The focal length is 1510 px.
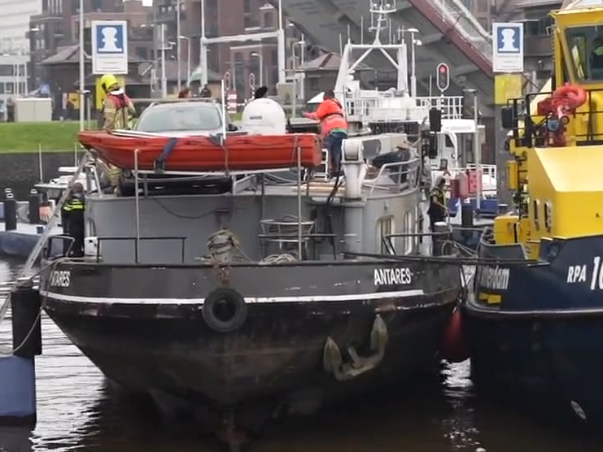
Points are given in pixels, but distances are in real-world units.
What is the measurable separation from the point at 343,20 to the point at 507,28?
13.0 m

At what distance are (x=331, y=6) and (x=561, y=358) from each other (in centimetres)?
2992

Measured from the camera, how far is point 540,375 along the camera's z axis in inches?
643

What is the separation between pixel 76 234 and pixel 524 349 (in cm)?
609

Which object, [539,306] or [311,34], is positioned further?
[311,34]

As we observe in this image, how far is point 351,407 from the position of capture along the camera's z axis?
18428 millimetres

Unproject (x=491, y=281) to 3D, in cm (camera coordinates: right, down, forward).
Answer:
(215, 63, 1719)

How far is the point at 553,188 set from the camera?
1588 cm

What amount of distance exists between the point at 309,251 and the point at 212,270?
2276 millimetres

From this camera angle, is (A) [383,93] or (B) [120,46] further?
(A) [383,93]

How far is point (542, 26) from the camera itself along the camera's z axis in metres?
19.0

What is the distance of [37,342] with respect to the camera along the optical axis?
17.2 m

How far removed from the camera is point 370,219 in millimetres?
17516

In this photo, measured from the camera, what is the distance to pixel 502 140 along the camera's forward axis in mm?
42476

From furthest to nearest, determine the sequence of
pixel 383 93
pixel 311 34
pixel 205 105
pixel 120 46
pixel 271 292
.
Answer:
1. pixel 311 34
2. pixel 383 93
3. pixel 120 46
4. pixel 205 105
5. pixel 271 292

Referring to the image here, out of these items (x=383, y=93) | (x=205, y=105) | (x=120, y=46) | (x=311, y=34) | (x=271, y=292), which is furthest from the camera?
(x=311, y=34)

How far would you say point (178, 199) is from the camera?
56.0 ft

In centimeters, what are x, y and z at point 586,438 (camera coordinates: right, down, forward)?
(308, 230, 1657)

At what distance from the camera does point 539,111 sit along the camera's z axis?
17538mm

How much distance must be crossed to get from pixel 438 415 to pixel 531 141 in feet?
11.6

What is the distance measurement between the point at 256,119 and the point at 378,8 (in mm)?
18434

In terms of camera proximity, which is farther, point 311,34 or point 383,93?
point 311,34

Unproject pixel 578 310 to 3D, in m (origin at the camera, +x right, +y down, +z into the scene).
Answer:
(2.72, 0.83, 14.97)
